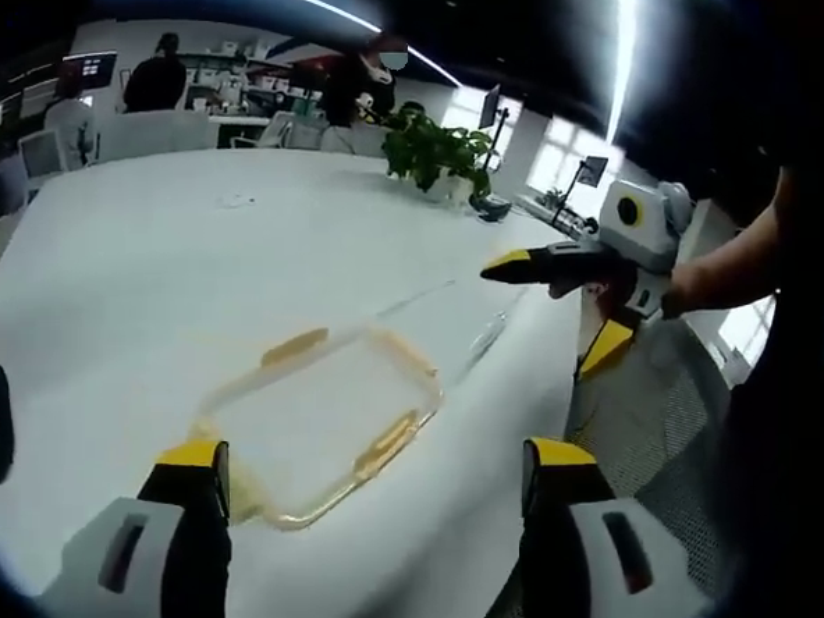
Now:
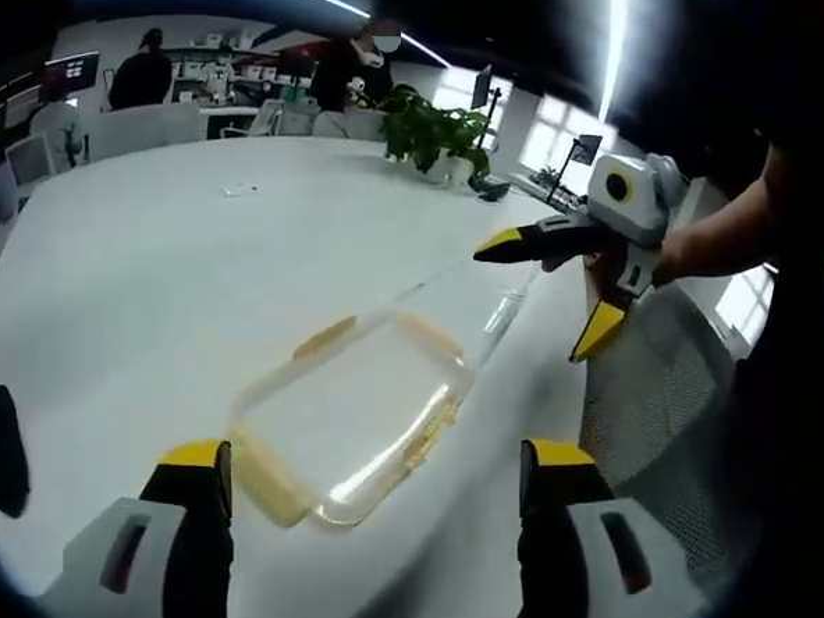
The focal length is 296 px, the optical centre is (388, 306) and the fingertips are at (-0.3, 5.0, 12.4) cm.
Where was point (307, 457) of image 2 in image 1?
[267, 459]
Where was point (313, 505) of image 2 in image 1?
[266, 504]
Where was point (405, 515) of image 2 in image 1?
[360, 521]
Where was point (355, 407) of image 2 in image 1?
[318, 415]
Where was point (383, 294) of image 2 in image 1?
[368, 307]
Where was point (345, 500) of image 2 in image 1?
[299, 501]
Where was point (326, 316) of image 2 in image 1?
[302, 328]
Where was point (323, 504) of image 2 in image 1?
[277, 503]
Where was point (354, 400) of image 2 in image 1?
[318, 408]
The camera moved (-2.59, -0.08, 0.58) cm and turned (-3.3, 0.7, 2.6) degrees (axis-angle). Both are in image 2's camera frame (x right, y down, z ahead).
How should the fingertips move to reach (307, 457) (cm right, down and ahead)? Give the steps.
In image 1: (267, 459)
Lens distortion: too large to triangulate
Depth ~ 15.7 cm
Right of the camera ~ -4.9 cm
Down from the camera ~ 9.1 cm
From the fingertips = (right, down, depth) - fingertips = (-4.9, 9.1, 15.7) - (-0.3, 5.0, 12.4) = (-4.6, 4.1, 3.3) cm
Would the fingertips close on that exact spot? no
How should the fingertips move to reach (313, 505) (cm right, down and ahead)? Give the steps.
In image 1: (266, 504)
Lens distortion: too large to triangulate
Depth ~ 13.4 cm
Right of the camera ~ -4.2 cm
Down from the camera ~ 11.2 cm
From the fingertips = (right, down, depth) - fingertips = (-4.2, 11.2, 13.4) - (-0.3, 5.0, 12.4) = (-3.9, 6.2, 1.0) cm
Would the fingertips close on that exact spot? no
